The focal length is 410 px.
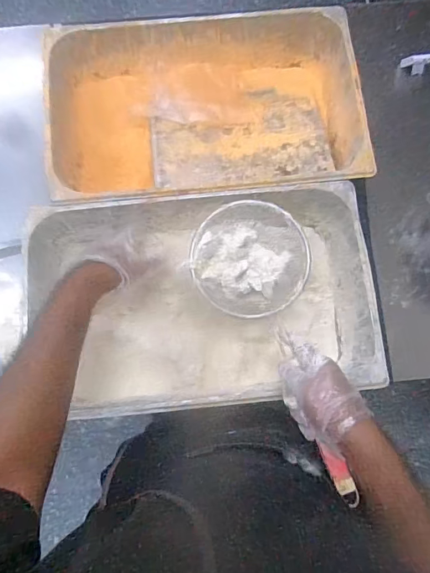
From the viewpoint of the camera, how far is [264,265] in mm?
618

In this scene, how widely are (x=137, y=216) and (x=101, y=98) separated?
0.924ft

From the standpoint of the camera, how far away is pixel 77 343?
0.504m

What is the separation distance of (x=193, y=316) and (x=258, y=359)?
13.6 centimetres

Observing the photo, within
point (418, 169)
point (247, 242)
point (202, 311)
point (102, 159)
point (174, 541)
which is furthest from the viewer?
point (418, 169)

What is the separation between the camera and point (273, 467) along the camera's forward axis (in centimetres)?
48.3

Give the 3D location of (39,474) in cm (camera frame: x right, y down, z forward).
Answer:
(-17.5, 18.8, 41.2)

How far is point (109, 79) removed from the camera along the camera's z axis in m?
0.806

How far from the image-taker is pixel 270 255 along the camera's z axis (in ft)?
2.046

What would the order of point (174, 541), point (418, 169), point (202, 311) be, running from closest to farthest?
point (174, 541), point (202, 311), point (418, 169)

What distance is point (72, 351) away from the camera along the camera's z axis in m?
0.493

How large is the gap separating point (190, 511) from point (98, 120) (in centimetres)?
69.9

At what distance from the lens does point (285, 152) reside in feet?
2.487

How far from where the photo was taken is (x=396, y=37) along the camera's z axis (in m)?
0.913

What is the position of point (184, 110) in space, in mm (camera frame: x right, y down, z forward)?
(-58, -333, 779)

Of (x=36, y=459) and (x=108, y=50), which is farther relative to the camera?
(x=108, y=50)

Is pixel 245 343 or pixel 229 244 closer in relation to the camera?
pixel 229 244

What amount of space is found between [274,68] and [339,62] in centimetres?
14.6

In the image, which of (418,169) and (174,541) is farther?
(418,169)

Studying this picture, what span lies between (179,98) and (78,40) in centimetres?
19.5

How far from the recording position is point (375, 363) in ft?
1.956

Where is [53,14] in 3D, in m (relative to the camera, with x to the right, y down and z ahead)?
(-0.764, -1.285, 1.954)

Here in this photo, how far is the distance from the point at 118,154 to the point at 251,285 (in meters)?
0.409
